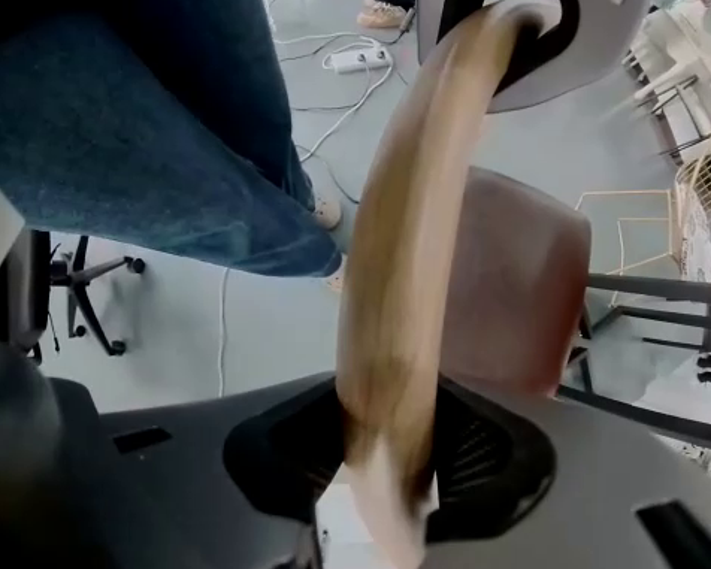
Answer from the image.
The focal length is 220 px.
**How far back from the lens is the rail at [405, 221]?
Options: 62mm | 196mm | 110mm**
62mm

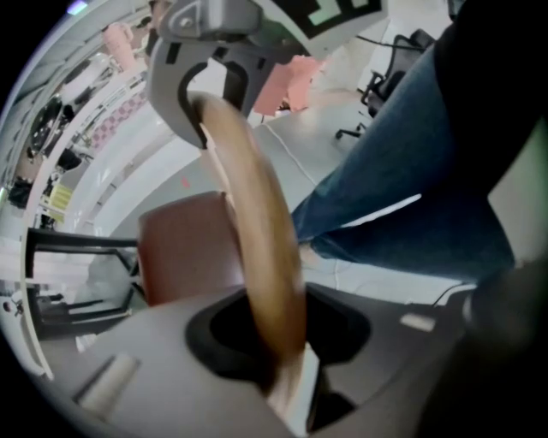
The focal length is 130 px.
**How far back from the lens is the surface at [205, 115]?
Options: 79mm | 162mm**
79mm

